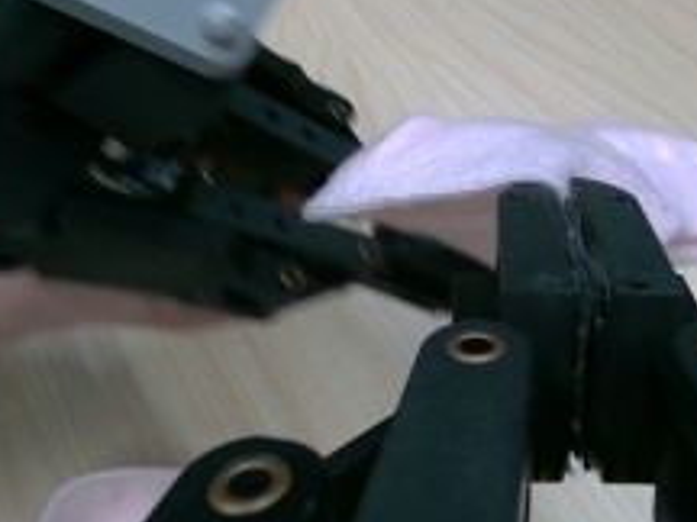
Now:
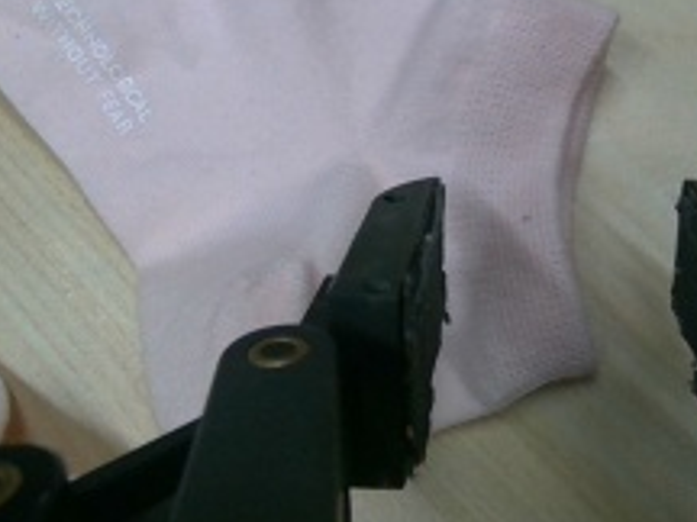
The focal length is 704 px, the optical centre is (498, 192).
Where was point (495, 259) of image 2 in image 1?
out of view
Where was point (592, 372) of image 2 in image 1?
out of view
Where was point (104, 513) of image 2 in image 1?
on the gripper
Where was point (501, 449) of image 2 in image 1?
out of view
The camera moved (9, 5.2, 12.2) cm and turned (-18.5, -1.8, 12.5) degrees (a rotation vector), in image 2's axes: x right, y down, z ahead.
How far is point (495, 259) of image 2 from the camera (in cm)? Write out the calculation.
Same point in image 1: out of view, so can't triangulate
Estimated depth ~ 12.2 cm
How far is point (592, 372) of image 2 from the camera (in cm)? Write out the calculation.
Same point in image 1: out of view, so can't triangulate
Estimated depth ~ 11.6 cm
